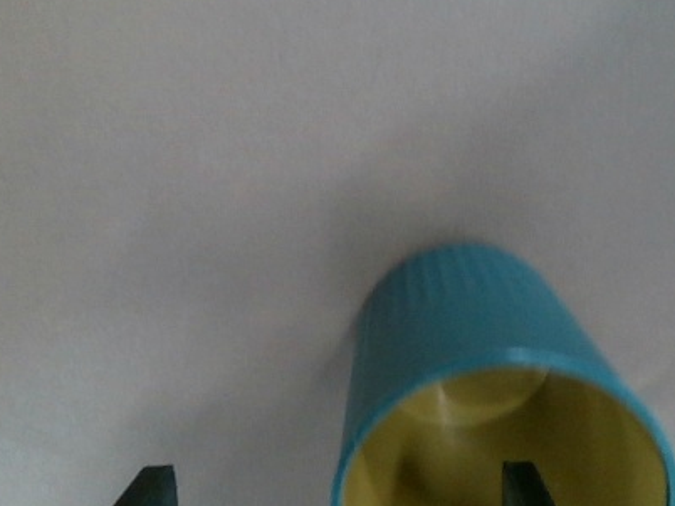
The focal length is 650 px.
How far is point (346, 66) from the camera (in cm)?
21.0
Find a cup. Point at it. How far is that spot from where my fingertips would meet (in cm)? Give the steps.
Where the fingertips would meet: pixel (339, 483), depth ≈ 16.4 cm
Cup: pixel (509, 395), depth ≈ 23.3 cm
Ahead = object depth − fingertip depth = 23.3 − 16.4 = 6.9 cm
Right of the fingertips ≈ 5.7 cm
Down from the fingertips ≈ -0.6 cm
Distance = √(ahead² + right² + down²) = √(6.9² + 5.7² + (-0.6)²) = 9.0 cm
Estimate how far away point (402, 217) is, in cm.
22.3
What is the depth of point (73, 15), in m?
0.202
